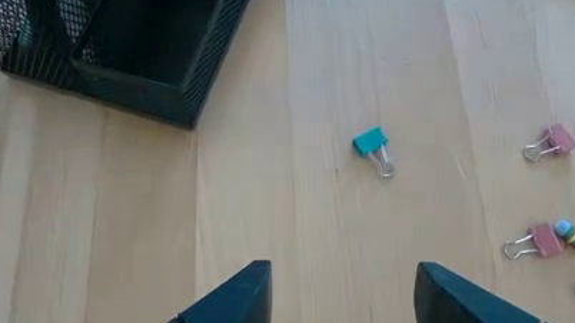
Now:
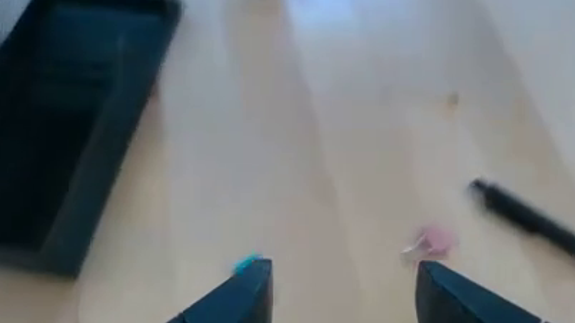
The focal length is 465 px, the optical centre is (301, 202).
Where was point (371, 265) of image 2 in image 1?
[492, 157]
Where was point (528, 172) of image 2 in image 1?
out of view
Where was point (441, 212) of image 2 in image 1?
[567, 115]
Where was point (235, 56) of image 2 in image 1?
out of view
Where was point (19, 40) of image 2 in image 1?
out of view
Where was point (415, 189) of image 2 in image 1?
[543, 88]
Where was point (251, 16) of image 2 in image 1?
out of view
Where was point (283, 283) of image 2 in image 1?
[402, 163]
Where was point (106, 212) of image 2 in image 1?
[224, 69]
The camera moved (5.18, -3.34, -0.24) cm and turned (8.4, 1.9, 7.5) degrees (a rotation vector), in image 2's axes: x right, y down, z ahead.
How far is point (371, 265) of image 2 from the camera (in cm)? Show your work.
Same point in image 1: (492, 157)
Lens distortion: small
Without the rotation = (492, 157) rotated by (-8.4, -1.9, -7.5) degrees = (470, 202)
Shift in x = 470 - 371 = 99 px
Pixels from centre = 470 - 301 = 169 px
Depth = (focal length * move right - pixels from centre * move ahead) / shift = (465 * 5.18 - 169 * (-0.24)) / 99 = (2408.7 - (-40.56)) / 99 = 2449.26 / 99 = 24.7 cm
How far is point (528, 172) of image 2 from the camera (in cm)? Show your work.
Same point in image 1: out of view, so can't triangulate
Depth by eye: about 27.3 cm
